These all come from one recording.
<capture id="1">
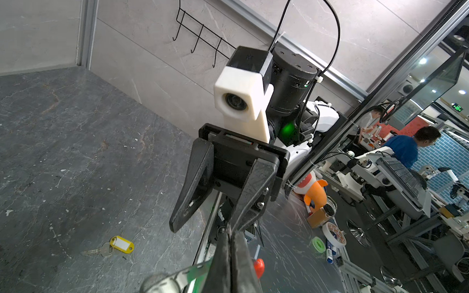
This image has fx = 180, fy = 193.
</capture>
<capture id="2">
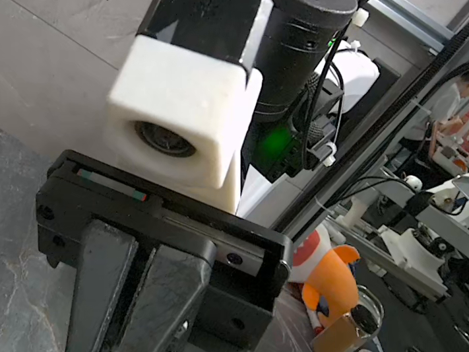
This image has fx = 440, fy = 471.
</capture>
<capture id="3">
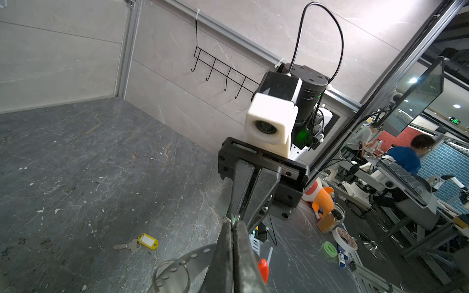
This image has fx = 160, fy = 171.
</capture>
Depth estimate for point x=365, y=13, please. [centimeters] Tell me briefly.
Maybe 55.7 centimeters.
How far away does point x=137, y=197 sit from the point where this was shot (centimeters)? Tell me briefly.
It's about 45.9 centimeters away.
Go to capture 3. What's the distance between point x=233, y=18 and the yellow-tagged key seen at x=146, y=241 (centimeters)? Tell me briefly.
Roughly 75.0 centimeters.
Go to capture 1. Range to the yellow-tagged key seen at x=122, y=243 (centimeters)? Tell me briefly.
Roughly 38.4 centimeters.
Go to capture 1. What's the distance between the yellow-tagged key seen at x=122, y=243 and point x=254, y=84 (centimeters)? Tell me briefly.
Just about 42.3 centimeters.
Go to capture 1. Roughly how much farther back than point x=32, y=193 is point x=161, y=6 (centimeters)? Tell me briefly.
Point x=161, y=6 is 26.6 centimeters farther back.
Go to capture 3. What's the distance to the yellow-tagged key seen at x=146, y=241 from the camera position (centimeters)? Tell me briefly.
Around 38.2 centimeters.
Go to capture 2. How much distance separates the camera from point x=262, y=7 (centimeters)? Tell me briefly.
The depth is 12.8 centimeters.
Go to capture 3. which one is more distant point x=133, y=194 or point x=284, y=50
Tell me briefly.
Point x=284, y=50 is farther.
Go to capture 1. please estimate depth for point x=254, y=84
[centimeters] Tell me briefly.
The camera is 13.0 centimeters from point x=254, y=84.
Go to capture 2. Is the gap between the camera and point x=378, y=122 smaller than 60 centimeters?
no
